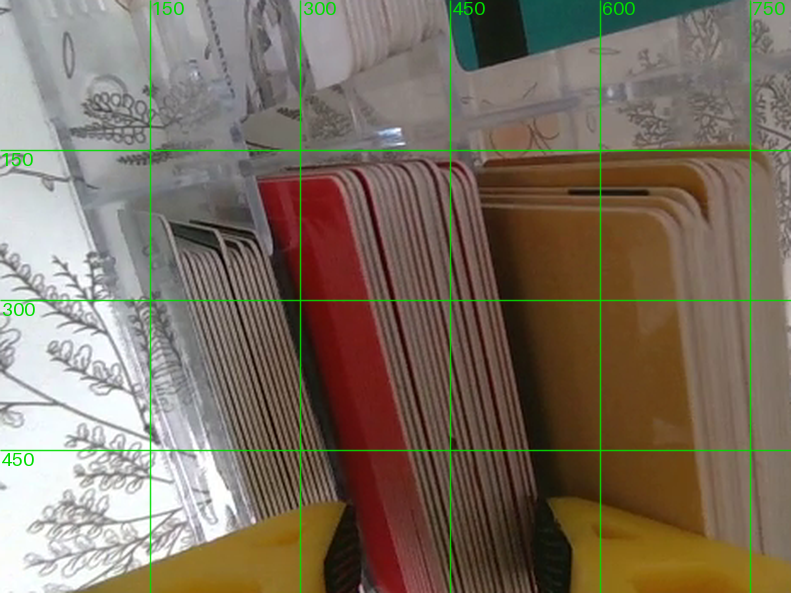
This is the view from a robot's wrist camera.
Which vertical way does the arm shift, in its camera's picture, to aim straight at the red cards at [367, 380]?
up

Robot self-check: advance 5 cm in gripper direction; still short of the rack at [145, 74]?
yes

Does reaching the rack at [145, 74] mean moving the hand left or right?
left

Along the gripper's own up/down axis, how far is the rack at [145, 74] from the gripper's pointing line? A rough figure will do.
up 5 cm

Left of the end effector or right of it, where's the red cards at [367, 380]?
left

